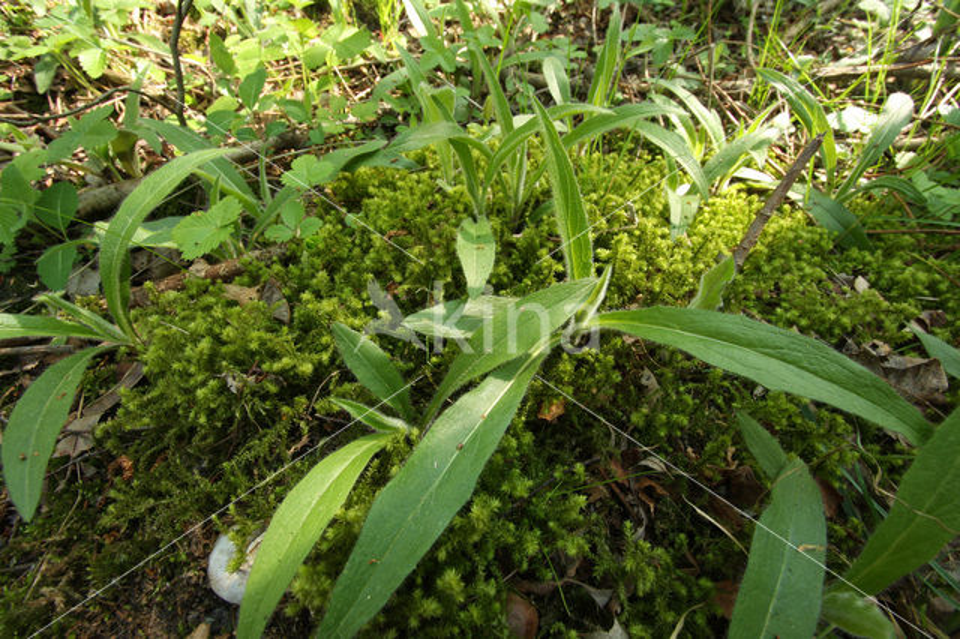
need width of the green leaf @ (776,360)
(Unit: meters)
Probably around 0.024 meters.

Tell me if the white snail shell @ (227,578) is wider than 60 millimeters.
No.

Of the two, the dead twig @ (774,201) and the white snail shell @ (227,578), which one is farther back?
The dead twig is more distant.

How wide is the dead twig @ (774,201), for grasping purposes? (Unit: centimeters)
About 0.8 centimeters, judging by the image.

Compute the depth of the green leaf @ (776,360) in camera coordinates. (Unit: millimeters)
209 millimeters from the camera.

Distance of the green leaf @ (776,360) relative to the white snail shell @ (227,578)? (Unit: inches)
About 9.7 inches.

